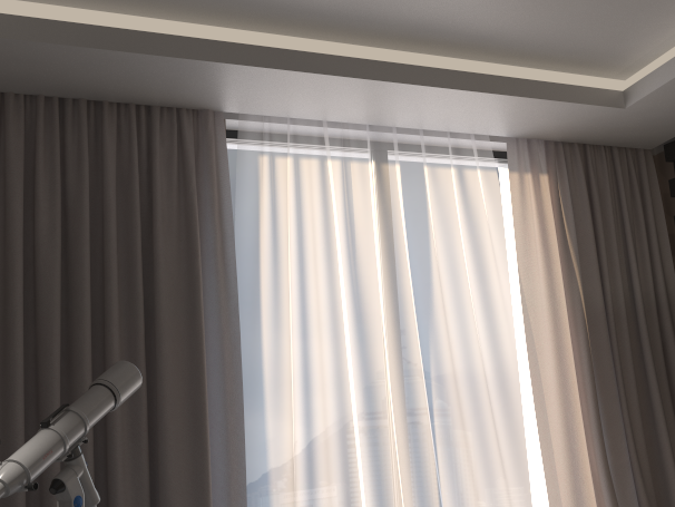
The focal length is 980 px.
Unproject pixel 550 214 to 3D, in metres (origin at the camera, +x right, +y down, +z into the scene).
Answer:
(1.08, -0.20, 4.89)

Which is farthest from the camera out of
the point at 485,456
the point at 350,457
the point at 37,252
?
the point at 485,456

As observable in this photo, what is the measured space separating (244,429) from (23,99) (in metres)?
1.57

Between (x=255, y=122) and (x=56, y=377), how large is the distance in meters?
1.37

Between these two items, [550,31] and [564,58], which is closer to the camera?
[550,31]

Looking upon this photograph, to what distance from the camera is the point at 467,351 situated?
4.61 m

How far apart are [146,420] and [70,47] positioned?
4.64 ft

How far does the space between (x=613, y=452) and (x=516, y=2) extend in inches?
90.3

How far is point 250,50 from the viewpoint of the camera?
12.5 ft

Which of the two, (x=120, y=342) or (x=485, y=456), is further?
(x=485, y=456)

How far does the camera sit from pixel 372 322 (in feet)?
14.4

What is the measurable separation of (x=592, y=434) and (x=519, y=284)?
31.2 inches

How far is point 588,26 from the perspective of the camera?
3.99 m

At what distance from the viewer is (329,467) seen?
423cm

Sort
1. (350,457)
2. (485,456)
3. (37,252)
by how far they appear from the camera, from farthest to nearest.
(485,456)
(350,457)
(37,252)

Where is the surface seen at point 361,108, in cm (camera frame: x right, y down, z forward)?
(11, -65, 436)

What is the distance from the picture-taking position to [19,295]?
379 centimetres

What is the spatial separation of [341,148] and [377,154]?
0.18 meters

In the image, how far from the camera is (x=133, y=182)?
13.3ft

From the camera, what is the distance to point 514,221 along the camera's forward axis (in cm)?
484

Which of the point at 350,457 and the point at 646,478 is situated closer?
the point at 350,457

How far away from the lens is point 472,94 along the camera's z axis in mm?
4230

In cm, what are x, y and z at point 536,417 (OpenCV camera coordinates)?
(95, 79, 468)
